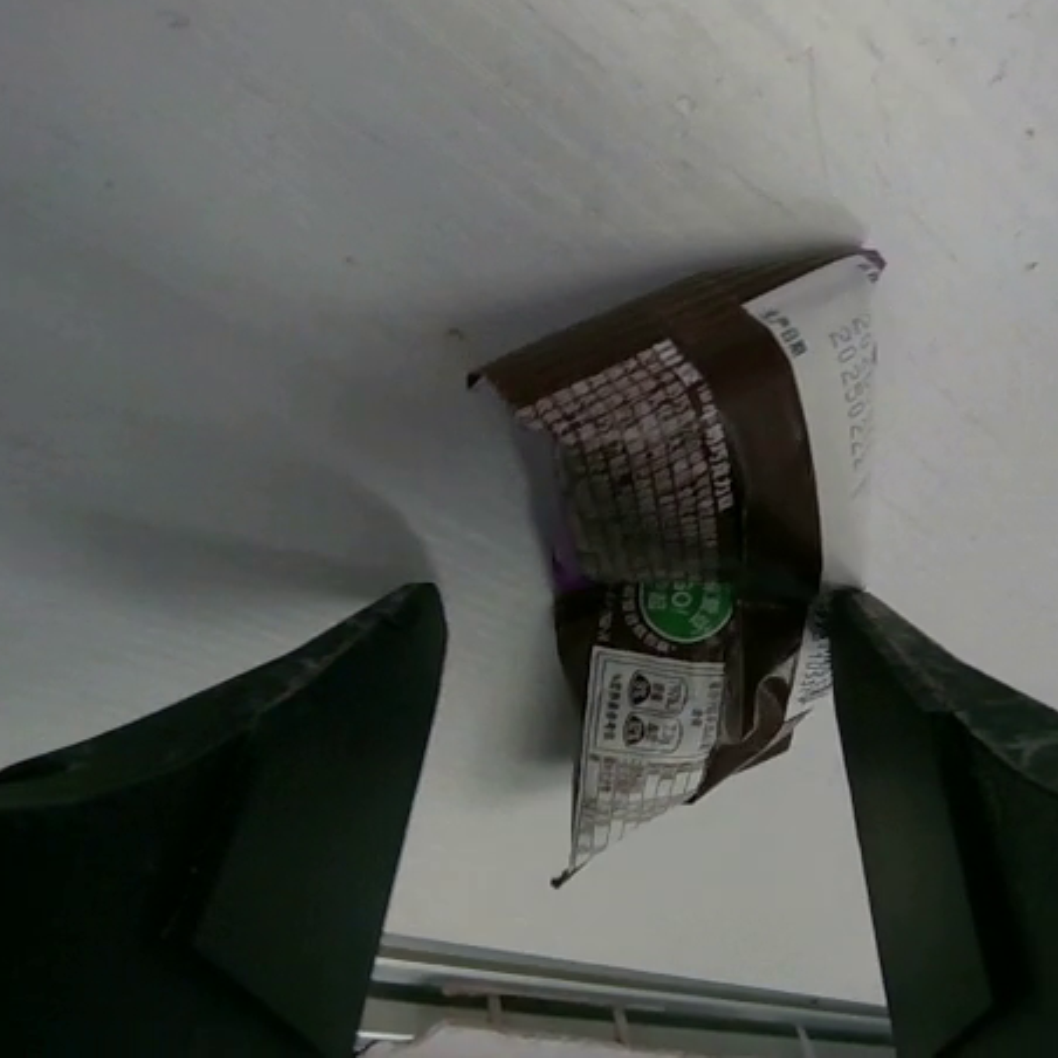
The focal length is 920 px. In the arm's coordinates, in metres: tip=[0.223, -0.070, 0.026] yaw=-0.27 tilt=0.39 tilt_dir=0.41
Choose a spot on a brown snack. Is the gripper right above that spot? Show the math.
Brown snack: at (696, 544)
Going straight down, the gripper lands at: (632, 608)
Offset right in the picture ≈ 0.006 m
Offset up in the picture ≈ 0.023 m
Picture right, in the arm's axes = (cos(yaw), sin(yaw)) = (cos(-0.27), sin(-0.27)) = (0.964, -0.267)
Picture up, in the arm's axes = (-sin(yaw), cos(yaw)) = (0.267, 0.964)
Move = offset right × picture right + offset up × picture up = 0.006 × (0.964, -0.267) + 0.023 × (0.267, 0.964) = (0.012, 0.021) m
New position = tip + move = (0.223, -0.070) + (0.012, 0.021) = (0.235, -0.049) m
Distance to move = √(0.012² + 0.021²) = 0.024 m
Lined up (within 0.02 m)? 0.024 ≥ 0.02, so no
